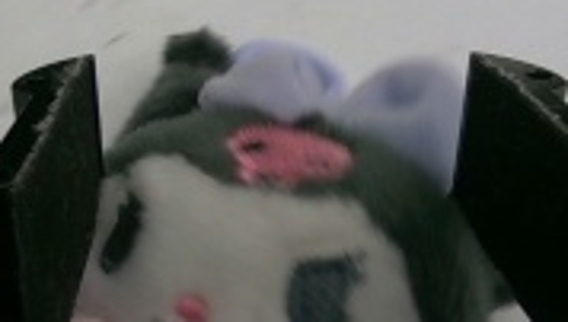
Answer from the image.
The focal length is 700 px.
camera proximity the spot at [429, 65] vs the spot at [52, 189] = The spot at [52, 189]
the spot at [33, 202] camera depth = 76 millimeters
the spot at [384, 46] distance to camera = 176 millimeters
